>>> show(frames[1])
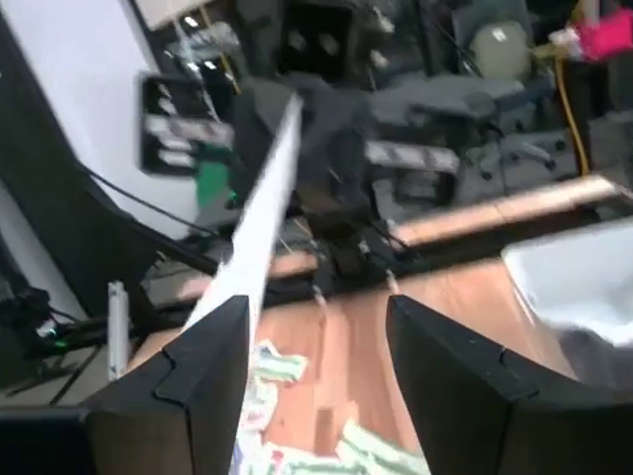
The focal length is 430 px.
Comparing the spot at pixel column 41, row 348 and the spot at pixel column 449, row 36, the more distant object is the spot at pixel column 449, row 36.
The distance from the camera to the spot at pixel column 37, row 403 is 2.3 m.
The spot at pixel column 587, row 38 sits 1.9 m from the camera.
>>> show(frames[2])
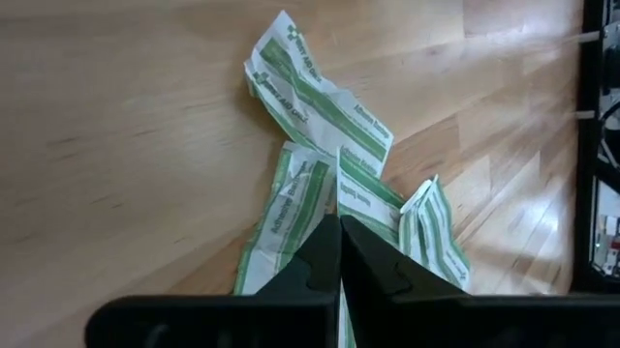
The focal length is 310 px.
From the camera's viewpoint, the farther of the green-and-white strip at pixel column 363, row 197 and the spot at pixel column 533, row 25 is the spot at pixel column 533, row 25.
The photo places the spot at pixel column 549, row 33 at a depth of 0.3 m.
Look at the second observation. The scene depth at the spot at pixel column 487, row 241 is 0.3 m.
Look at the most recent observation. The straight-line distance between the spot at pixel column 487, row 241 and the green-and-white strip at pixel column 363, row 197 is 0.2 m.
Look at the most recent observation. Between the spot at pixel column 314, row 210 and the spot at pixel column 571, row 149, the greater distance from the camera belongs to the spot at pixel column 571, row 149.
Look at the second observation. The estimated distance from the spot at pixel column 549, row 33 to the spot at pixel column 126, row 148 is 0.4 m.
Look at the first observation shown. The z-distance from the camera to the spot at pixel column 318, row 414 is 0.4 m.
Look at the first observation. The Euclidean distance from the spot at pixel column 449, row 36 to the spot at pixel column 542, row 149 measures 1.0 m.
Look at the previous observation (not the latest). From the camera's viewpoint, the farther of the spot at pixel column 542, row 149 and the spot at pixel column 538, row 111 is the spot at pixel column 538, row 111.
